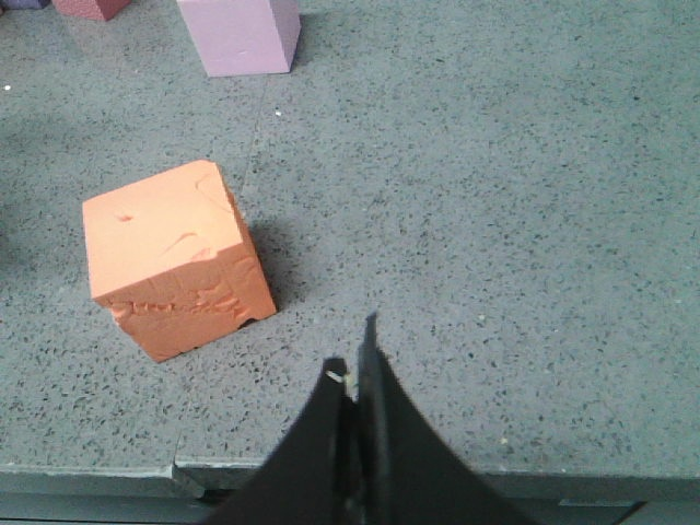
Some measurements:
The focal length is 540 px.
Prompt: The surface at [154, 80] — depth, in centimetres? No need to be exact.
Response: 41 centimetres

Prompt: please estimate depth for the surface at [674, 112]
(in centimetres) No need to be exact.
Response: 32 centimetres

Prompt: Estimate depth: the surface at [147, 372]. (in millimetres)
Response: 260 millimetres

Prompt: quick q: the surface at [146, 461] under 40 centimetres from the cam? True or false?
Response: true

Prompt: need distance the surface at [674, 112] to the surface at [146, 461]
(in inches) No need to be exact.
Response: 13 inches

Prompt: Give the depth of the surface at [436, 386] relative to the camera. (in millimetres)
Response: 236 millimetres

